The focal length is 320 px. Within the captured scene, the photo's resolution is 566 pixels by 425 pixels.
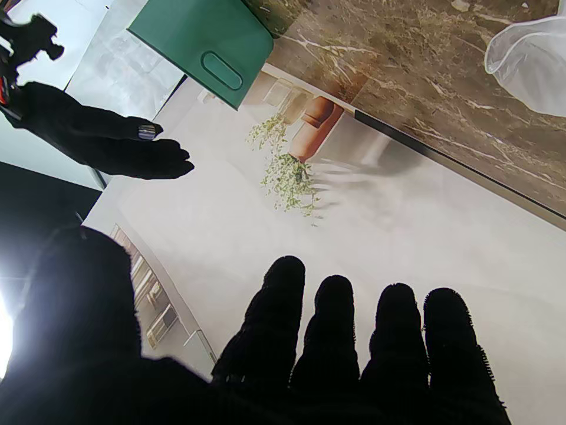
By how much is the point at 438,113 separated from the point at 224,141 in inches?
26.16

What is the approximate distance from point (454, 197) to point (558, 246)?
0.562 ft

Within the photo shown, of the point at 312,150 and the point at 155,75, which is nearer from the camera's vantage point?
the point at 312,150

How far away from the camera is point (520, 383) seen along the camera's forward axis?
43.6cm

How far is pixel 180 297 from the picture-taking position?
85.8 centimetres

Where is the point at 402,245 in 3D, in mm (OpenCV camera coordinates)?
(227, 62, 594)

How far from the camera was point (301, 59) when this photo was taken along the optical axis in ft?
1.864

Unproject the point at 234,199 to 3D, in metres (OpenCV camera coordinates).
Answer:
(-0.124, -0.035, 0.852)

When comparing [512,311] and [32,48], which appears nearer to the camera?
[32,48]

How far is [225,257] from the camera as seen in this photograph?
815 mm

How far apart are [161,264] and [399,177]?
0.684 m

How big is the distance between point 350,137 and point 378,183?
0.130m

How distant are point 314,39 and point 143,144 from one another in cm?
26.6

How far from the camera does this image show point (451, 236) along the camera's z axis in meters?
0.551

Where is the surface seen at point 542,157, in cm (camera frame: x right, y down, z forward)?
(27.2, -5.7, 31.7)

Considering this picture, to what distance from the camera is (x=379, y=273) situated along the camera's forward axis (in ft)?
1.973

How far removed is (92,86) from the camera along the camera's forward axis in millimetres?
2302

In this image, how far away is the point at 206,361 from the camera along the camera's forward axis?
2.454 ft

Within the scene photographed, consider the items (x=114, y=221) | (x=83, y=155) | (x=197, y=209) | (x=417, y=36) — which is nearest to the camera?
(x=417, y=36)

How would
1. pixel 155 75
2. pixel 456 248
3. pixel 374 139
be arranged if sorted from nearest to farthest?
pixel 456 248
pixel 374 139
pixel 155 75

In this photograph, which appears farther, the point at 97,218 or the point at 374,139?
the point at 97,218

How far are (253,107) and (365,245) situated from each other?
51.9cm

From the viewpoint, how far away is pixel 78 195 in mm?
3071
